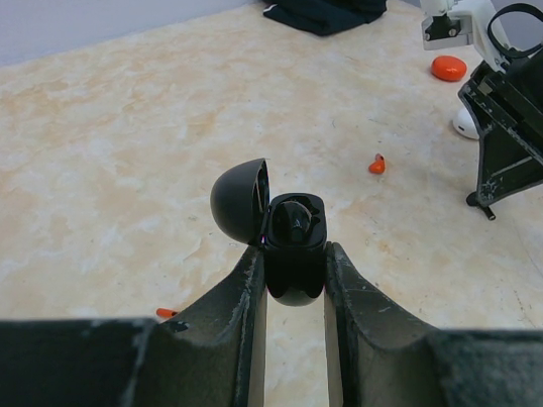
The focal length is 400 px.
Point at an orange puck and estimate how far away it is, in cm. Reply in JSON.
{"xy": [448, 69], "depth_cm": 55.0}
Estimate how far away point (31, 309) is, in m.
0.278
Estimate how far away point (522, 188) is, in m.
0.334
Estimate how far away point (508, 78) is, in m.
0.288
